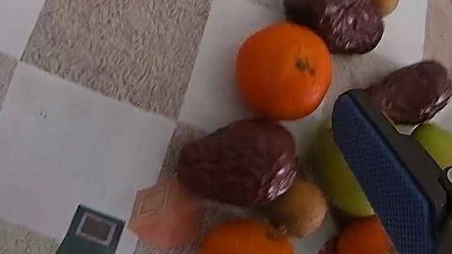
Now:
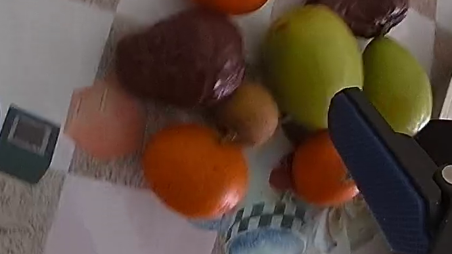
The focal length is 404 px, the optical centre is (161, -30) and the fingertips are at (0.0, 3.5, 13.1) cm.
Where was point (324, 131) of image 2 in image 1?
[368, 217]
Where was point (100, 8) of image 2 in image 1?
[162, 116]
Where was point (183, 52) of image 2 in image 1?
[241, 160]
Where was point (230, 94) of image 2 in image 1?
[283, 194]
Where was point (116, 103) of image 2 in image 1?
[177, 201]
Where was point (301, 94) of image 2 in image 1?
[348, 186]
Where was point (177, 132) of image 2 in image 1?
[233, 226]
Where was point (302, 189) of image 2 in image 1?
out of view
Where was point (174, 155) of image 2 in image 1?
[229, 246]
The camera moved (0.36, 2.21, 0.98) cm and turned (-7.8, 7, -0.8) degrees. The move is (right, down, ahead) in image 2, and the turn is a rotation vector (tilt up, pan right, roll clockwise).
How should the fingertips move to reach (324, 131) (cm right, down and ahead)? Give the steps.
Match in image 1: (368, 217)
Lens distortion: too large to triangulate
Depth ≈ 14.7 cm
Right of the camera ≈ 6.7 cm
Down from the camera ≈ 6.6 cm
Offset = (right, down, depth) - fingertips = (6.7, 6.6, 14.7) - (0.0, 3.5, 13.1) = (6.7, 3.1, 1.6) cm
Between the fingers? no
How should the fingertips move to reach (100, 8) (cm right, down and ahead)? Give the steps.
Match in image 1: (162, 116)
Lens distortion: too large to triangulate
Depth ≈ 14.7 cm
Right of the camera = (x - centre x) * depth / focal length = (100 - 161) * 14.7 / 404 = -2.2 cm
Down from the camera = (y - centre y) * depth / focal length = (8 - (-30)) * 14.7 / 404 = 1.4 cm
Offset = (right, down, depth) - fingertips = (-2.2, 1.4, 14.7) - (0.0, 3.5, 13.1) = (-2.2, -2.1, 1.6) cm
Between the fingers? no
